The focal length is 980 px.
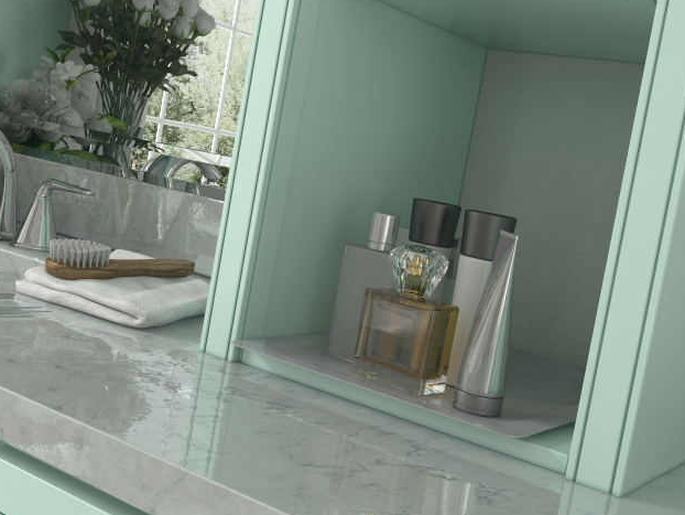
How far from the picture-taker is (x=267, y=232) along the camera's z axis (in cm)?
108

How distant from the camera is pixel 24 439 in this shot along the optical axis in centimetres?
82

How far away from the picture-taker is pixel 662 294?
2.66ft

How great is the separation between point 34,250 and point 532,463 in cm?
104

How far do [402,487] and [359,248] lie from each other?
137 inches

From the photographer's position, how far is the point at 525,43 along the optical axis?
50.4 inches

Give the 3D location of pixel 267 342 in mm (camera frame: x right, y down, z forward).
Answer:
(-83, 93, 1088)

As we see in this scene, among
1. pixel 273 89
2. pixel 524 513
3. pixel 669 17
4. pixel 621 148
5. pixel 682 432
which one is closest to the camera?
pixel 524 513

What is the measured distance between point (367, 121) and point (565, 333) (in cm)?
40

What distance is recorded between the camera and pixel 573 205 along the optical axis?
132 centimetres

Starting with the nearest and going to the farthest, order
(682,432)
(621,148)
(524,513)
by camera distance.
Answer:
(524,513) → (682,432) → (621,148)

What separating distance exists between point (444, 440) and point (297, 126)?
39 centimetres

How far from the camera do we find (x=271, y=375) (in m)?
1.05

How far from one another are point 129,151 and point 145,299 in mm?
668

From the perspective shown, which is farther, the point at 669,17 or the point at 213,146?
the point at 213,146

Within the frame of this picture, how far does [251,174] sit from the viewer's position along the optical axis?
1.07 meters

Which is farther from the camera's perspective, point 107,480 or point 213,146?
point 213,146

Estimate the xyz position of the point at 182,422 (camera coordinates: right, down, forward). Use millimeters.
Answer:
(-134, 138, 829)

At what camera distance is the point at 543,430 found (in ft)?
2.96

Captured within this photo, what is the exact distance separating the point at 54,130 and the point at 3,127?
0.52 ft

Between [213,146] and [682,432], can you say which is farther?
[213,146]

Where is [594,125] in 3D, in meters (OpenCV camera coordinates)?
(0.34, -0.18, 1.30)

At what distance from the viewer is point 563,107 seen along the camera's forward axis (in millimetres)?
1326
